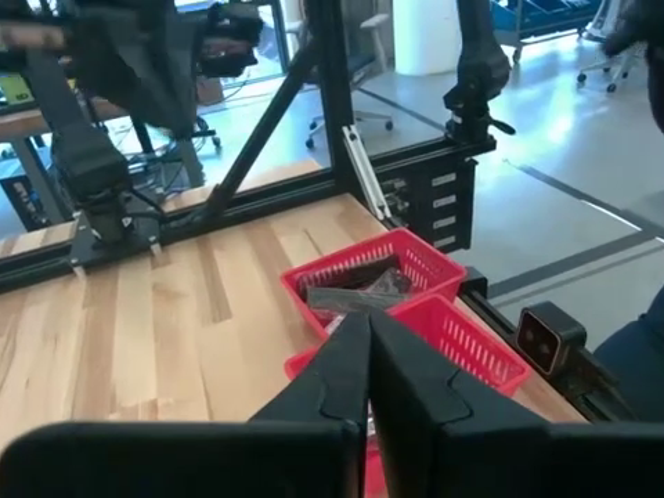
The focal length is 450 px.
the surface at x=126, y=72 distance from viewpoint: 27.0 centimetres.
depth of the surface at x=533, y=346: 37.7 centimetres.
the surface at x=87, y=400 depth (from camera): 42.8 centimetres.
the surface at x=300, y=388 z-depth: 6.6 centimetres.
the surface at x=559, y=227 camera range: 202.4 centimetres.
